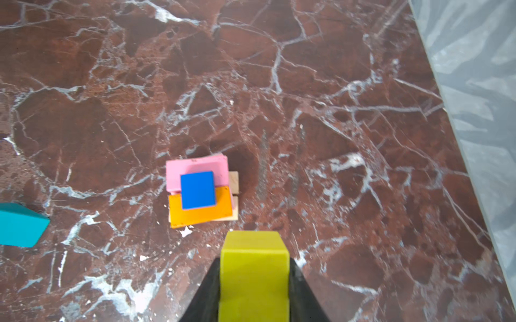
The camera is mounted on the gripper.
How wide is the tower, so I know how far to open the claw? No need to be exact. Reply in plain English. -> A gripper closing on the tower needs an opening of about 7 cm.
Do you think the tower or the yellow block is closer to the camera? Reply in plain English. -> Of the tower and the yellow block, the one in front from the camera's view is the yellow block.
